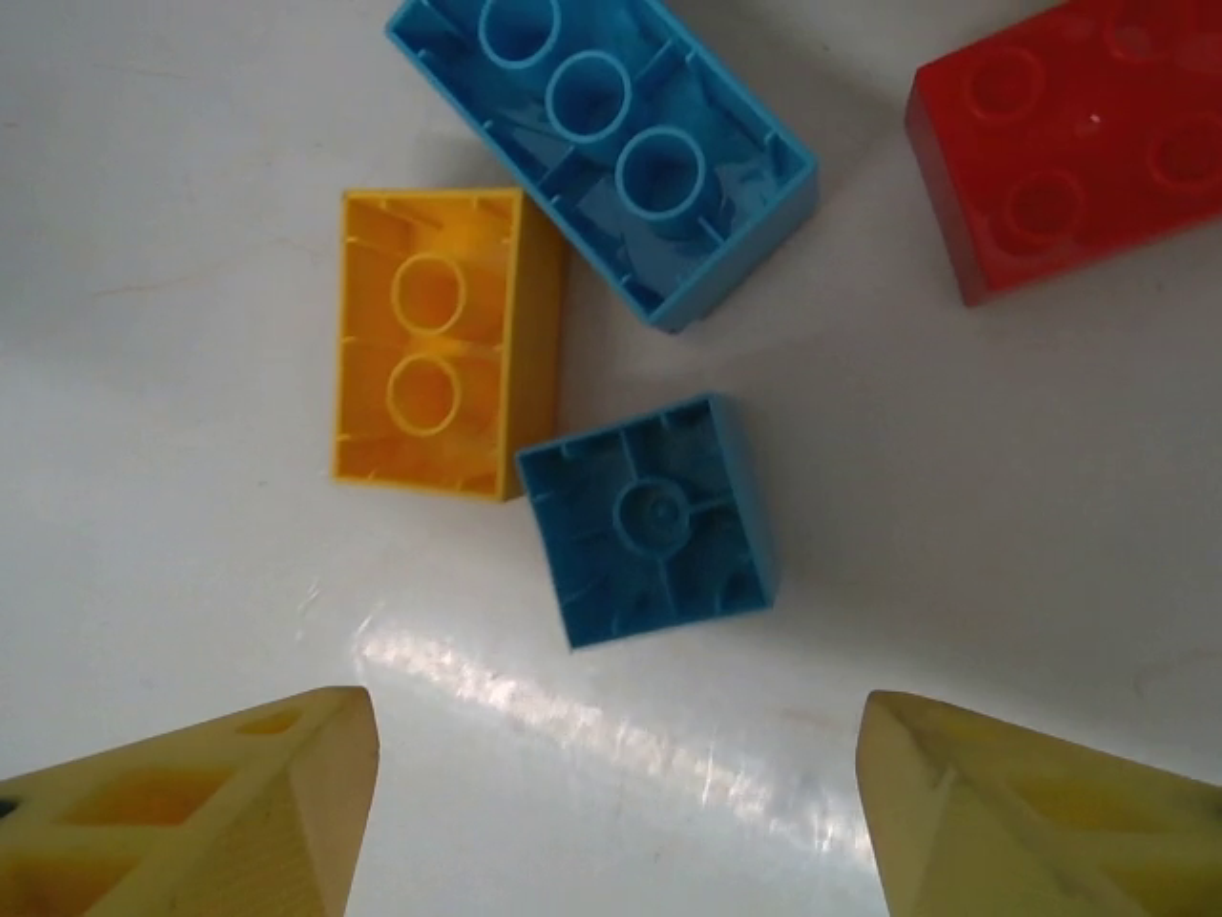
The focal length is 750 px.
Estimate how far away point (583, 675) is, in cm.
14.0
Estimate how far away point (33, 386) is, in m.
0.174
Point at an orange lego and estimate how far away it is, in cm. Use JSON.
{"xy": [451, 295], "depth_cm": 12.1}
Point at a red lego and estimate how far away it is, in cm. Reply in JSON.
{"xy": [1066, 134], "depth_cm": 9.4}
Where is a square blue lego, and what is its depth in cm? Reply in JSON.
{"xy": [646, 505], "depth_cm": 11.8}
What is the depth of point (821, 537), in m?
0.125
